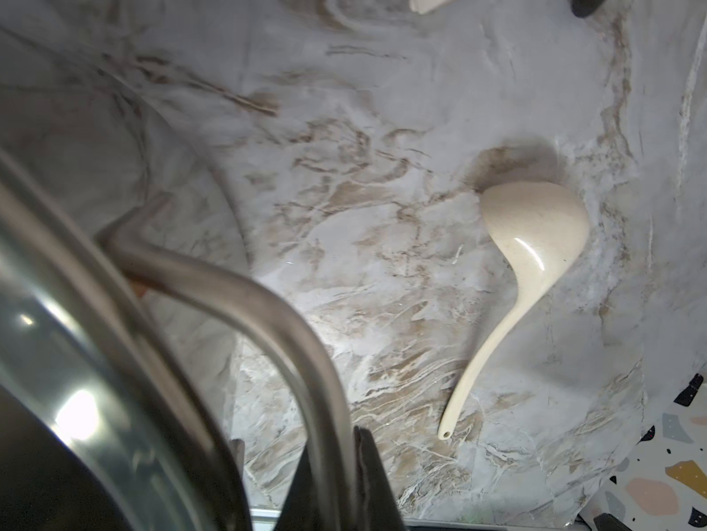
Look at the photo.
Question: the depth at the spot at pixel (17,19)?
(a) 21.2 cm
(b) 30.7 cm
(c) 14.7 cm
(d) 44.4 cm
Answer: c

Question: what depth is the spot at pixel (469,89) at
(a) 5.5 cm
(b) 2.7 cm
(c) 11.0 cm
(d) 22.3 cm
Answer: d

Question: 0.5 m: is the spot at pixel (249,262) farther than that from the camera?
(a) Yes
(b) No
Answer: b

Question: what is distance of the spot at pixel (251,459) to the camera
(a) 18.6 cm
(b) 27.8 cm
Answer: b

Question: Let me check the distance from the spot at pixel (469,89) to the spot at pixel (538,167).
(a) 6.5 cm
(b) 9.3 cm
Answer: b

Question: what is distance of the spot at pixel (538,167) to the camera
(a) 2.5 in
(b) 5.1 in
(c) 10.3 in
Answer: c

